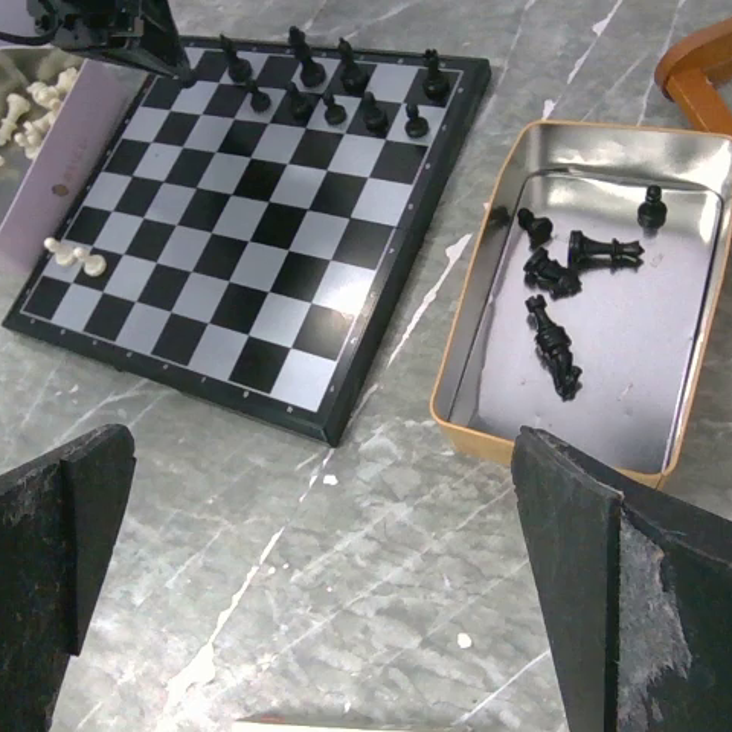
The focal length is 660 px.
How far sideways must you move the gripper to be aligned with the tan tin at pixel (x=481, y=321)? right 8.4 cm
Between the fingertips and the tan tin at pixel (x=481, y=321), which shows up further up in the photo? the tan tin at pixel (x=481, y=321)
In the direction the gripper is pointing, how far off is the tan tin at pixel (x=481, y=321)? 18.9 cm
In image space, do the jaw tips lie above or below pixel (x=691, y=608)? above
